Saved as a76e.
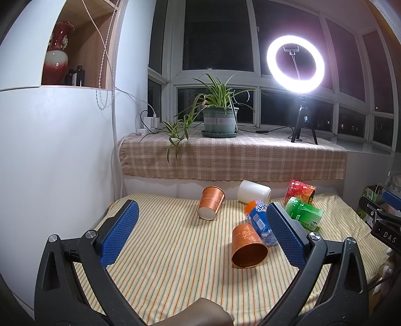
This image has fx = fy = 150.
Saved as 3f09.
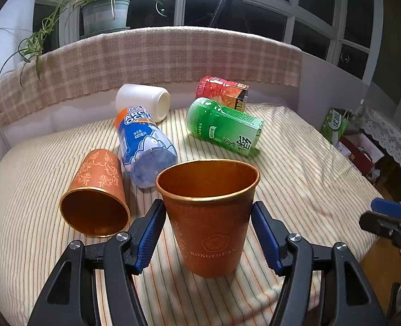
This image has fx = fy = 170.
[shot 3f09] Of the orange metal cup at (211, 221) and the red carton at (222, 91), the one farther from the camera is the red carton.
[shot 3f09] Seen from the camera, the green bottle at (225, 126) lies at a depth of 25cm.
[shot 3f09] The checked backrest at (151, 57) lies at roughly 30cm from the camera.
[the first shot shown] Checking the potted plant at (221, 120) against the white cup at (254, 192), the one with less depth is the white cup.
